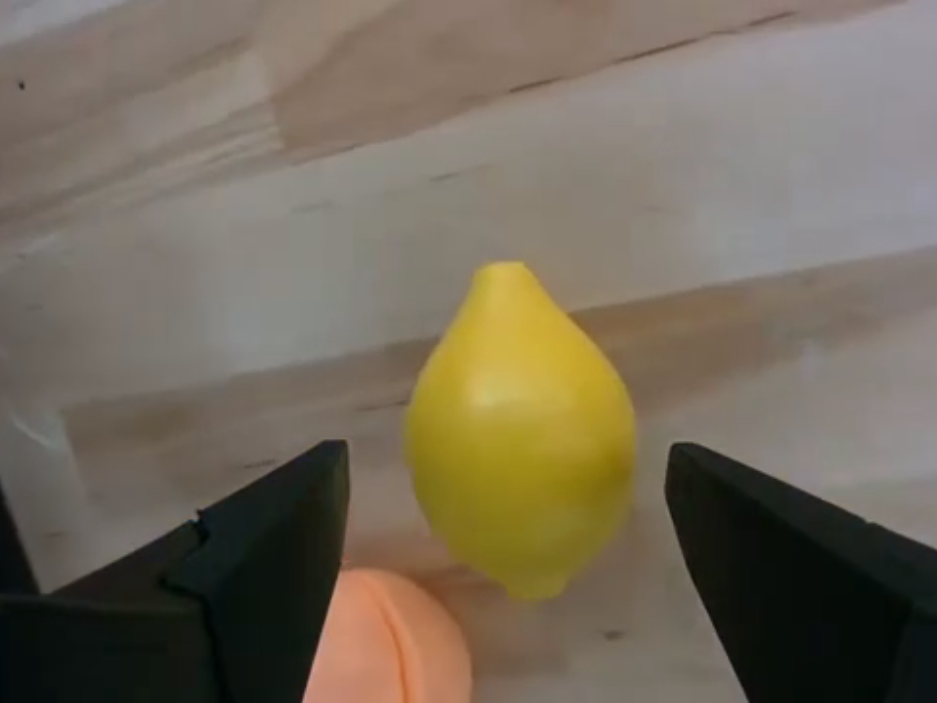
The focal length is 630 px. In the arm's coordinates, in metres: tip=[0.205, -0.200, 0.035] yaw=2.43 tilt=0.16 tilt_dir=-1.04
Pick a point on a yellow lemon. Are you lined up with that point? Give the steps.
Yellow lemon: at (520, 434)
Going straight down, the gripper lands at: (512, 459)
Error right in the picture ~ 0.000 m
Error up in the picture ~ 0.004 m
Picture right, in the arm's axes = (cos(yaw), sin(yaw)) = (cos(2.43), sin(2.43)) = (-0.757, 0.653)
Picture up, in the arm's axes = (-sin(yaw), cos(yaw)) = (-0.653, -0.757)
Move = error right * picture right + error up * picture up = 0.000 * (-0.757, 0.653) + 0.004 * (-0.653, -0.757) = (-0.003, -0.003) m
New position = tip + move = (0.205, -0.200) + (-0.003, -0.003) = (0.202, -0.203) m
Distance to move = sqrt((-0.003)**2 + (-0.003)**2) = 0.004 m
Lined up (within 0.02 m)? 0.004 < 0.02, so yes
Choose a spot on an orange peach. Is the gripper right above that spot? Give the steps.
Orange peach: at (391, 639)
Going straight down, the gripper lands at: (512, 459)
Error right in the picture ~ -0.026 m
Error up in the picture ~ -0.049 m
Picture right, in the arm's axes = (cos(yaw), sin(yaw)) = (cos(2.43), sin(2.43)) = (-0.757, 0.653)
Picture up, in the arm's axes = (-sin(yaw), cos(yaw)) = (-0.653, -0.757)
Move = error right * picture right + error up * picture up = -0.026 * (-0.757, 0.653) + (-0.049) * (-0.653, -0.757) = (0.052, 0.020) m
New position = tip + move = (0.205, -0.200) + (0.052, 0.020) = (0.257, -0.180) m
Distance to move = sqrt(0.052**2 + 0.020**2) = 0.056 m
Lined up (within 0.02 m)? 0.056 >= 0.02, so no
